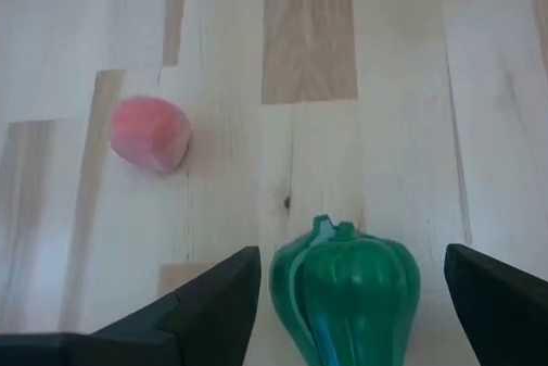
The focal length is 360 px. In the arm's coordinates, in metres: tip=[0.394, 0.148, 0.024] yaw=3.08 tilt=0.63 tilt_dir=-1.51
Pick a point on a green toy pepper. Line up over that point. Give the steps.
Green toy pepper: at (345, 299)
Where the gripper would land: (354, 257)
Gap right in the picture ≈ -0.002 m
Gap up in the picture ≈ -0.012 m
Picture right, in the arm's axes = (cos(yaw), sin(yaw)) = (cos(3.08), sin(3.08)) = (-0.998, 0.062)
Picture up, in the arm's axes = (-sin(yaw), cos(yaw)) = (-0.062, -0.998)
Move = gap right * picture right + gap up * picture up = -0.002 * (-0.998, 0.062) + (-0.012) * (-0.062, -0.998) = (0.003, 0.012) m
Target = tip + move = (0.394, 0.148) + (0.003, 0.012) = (0.397, 0.160) m
Distance to move = sqrt(0.003^2 + 0.012^2) = 0.012 m
Lined up before moving (within 0.02 m)? 0.012 < 0.02, so yes
